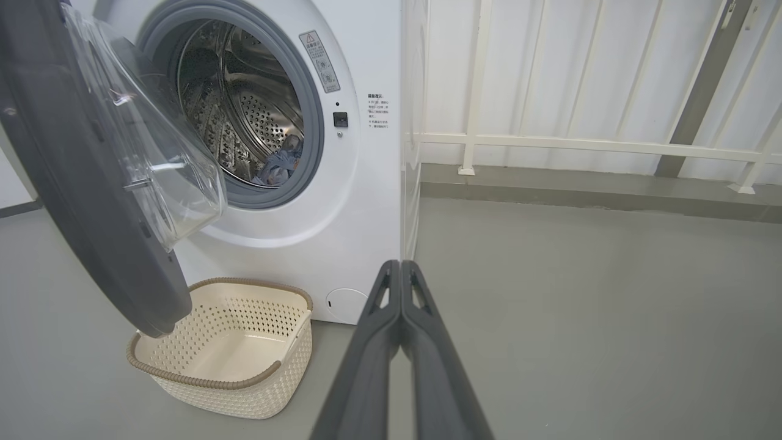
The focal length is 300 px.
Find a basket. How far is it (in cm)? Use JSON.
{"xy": [226, 364], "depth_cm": 58.5}
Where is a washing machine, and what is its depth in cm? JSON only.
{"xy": [232, 106], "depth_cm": 72.4}
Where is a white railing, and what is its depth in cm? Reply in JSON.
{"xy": [666, 148], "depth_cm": 109.1}
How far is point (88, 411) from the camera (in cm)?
49.3
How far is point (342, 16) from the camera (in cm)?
36.3
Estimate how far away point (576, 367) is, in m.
0.556
